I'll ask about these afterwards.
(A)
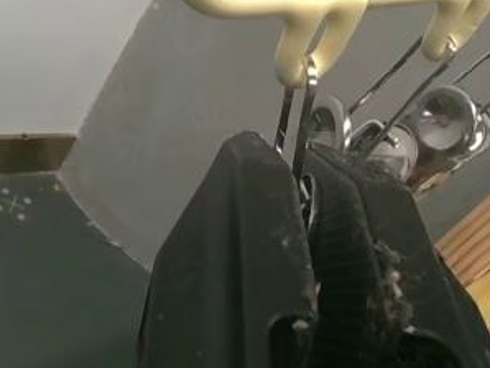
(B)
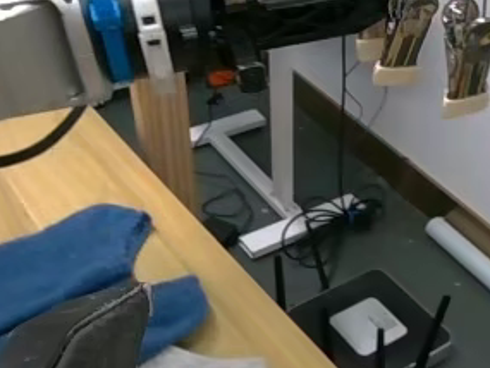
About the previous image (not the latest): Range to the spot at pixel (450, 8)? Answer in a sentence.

The z-distance from the camera to the spot at pixel (450, 8) is 12 cm.

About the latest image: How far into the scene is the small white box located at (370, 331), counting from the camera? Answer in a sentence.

The distance between the lens and the small white box located at (370, 331) is 130 cm.

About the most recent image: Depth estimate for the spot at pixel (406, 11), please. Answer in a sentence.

From where the picture was taken, the spot at pixel (406, 11) is about 31 cm away.

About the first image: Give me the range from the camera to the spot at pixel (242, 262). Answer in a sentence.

The distance between the lens and the spot at pixel (242, 262) is 7 cm.

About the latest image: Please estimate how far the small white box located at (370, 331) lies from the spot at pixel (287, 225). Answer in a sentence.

The straight-line distance between the small white box located at (370, 331) and the spot at pixel (287, 225) is 34 cm.

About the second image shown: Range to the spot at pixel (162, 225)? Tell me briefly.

The depth of the spot at pixel (162, 225) is 59 cm.

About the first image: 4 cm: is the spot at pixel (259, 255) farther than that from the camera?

yes

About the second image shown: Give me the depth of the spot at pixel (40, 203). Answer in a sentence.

From the look of it, the spot at pixel (40, 203) is 63 cm from the camera.

